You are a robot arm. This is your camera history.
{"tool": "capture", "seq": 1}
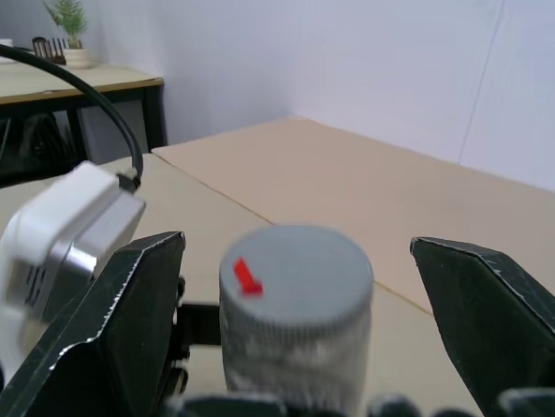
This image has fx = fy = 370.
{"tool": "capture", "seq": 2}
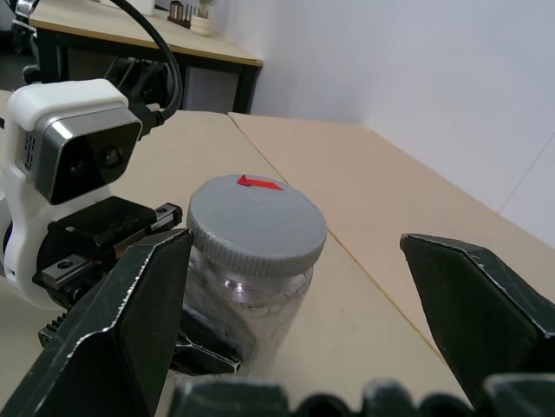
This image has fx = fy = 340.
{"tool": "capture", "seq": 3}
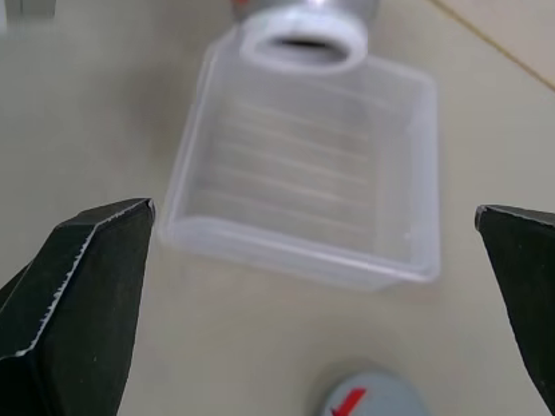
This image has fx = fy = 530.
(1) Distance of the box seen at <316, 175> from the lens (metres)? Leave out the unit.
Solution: 0.267
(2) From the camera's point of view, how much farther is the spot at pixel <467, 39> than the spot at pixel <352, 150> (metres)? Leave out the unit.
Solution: 0.065
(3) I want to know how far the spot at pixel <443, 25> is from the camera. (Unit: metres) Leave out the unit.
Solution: 0.343
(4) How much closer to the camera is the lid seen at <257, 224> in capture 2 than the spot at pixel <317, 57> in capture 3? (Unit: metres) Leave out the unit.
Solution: 0.077
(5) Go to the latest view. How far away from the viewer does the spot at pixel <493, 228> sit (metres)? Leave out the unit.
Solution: 0.098
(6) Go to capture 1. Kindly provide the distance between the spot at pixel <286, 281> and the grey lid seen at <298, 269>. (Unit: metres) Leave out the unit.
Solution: 0.008
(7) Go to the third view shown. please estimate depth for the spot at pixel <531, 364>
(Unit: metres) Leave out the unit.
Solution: 0.087
